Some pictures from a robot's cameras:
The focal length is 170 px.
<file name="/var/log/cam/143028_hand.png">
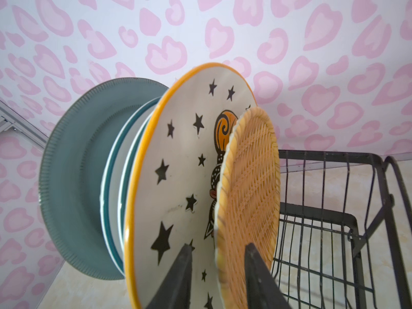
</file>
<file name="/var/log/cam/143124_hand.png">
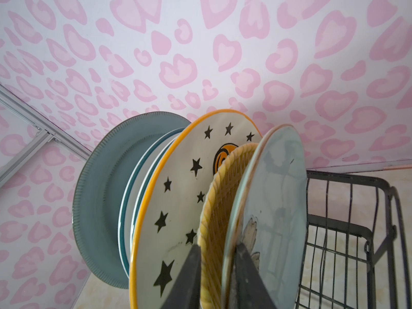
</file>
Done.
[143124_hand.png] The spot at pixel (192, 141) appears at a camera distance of 0.145 meters.
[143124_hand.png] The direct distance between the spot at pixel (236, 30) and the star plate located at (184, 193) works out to 0.298 meters.
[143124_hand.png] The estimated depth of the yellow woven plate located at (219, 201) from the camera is 0.113 meters.
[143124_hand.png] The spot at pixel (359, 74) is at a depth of 0.299 meters.
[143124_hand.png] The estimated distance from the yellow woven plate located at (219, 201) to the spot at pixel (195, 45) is 0.333 meters.
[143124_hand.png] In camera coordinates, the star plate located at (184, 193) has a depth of 0.149 meters.
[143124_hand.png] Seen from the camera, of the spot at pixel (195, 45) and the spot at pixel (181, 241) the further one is the spot at pixel (195, 45).
